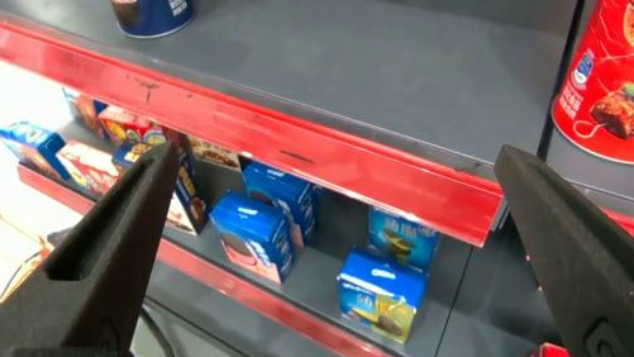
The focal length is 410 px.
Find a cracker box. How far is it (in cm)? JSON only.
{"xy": [249, 222], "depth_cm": 57.0}
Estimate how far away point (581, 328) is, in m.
0.08
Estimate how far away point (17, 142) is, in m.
0.74
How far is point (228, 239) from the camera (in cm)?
60.8
